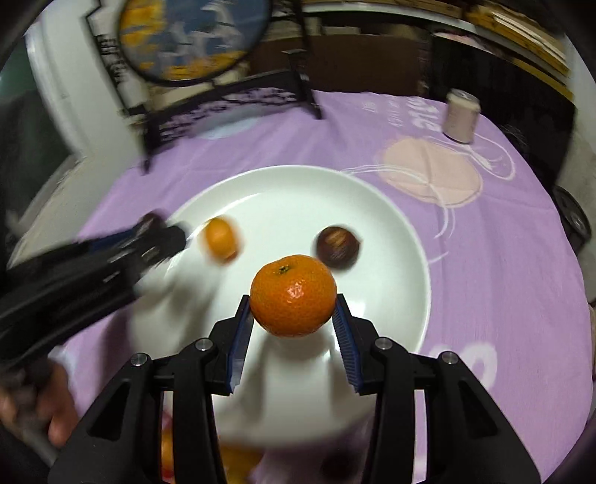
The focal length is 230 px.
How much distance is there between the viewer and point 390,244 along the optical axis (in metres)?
0.182

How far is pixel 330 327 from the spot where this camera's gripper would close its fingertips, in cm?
5.2

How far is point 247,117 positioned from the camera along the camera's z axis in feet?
1.442

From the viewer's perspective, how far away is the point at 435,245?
0.196m

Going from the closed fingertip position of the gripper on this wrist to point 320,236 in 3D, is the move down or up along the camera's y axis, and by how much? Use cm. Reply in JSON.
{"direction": "up", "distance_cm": 4.2}

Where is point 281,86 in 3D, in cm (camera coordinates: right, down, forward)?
(-2.8, -32.2, 39.3)

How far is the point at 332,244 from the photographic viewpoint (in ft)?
0.599

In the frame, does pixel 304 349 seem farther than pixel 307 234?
No

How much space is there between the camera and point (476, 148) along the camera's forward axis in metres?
0.281

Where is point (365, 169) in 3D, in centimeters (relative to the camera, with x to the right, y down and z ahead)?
(9.2, -9.6, 27.7)

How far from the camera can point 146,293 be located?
183mm

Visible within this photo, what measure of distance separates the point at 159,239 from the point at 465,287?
0.790ft

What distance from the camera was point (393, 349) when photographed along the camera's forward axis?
7.0cm

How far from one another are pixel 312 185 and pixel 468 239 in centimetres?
17.8

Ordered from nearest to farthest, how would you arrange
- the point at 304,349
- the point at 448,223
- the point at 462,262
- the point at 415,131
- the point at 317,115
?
the point at 304,349 < the point at 462,262 < the point at 448,223 < the point at 415,131 < the point at 317,115

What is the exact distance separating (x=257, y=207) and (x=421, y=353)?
211 mm

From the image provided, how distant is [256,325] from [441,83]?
3.608ft

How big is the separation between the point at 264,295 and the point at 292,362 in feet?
0.272

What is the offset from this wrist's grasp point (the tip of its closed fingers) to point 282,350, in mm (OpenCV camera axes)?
(-11, 45, 30)

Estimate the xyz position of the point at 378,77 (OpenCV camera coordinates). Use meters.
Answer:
(0.370, -0.737, 0.772)

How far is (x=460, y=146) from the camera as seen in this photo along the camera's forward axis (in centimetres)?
29.1

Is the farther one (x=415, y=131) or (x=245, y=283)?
(x=415, y=131)

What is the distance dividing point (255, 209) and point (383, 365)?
206 millimetres

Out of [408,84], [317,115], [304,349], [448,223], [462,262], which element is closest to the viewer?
[304,349]

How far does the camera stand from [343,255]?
0.179 meters

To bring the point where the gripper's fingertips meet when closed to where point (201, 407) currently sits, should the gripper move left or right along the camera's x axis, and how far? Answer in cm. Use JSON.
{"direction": "left", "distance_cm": 2.6}

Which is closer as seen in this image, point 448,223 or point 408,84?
point 448,223
